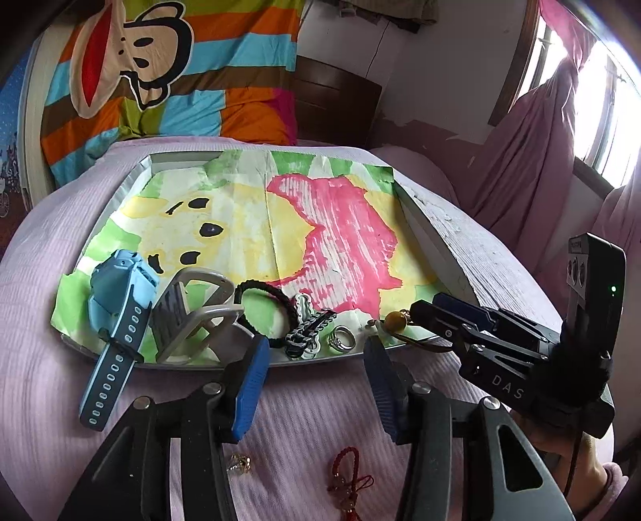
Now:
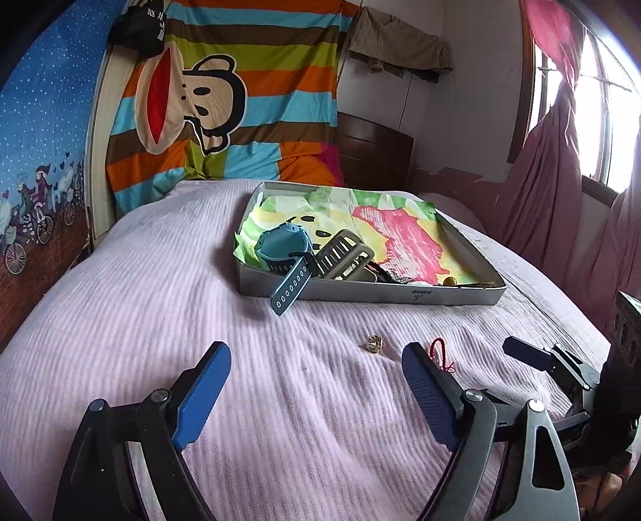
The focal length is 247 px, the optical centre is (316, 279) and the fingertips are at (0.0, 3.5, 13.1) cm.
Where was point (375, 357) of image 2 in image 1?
[241, 483]
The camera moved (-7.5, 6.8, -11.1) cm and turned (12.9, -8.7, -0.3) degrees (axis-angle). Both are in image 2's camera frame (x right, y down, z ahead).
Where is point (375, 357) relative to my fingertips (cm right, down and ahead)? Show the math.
In image 1: (241, 483)
Lens distortion: too large to triangulate
Estimated depth ≈ 18.1 cm
Right of the camera ≈ 4.6 cm
Down from the camera ≈ 6.0 cm
Offset = (right, down, depth) − fingertips = (4.6, 6.0, 18.1) − (0.0, 3.5, 13.1) = (4.6, 2.5, 5.0) cm
Between the fingers? no
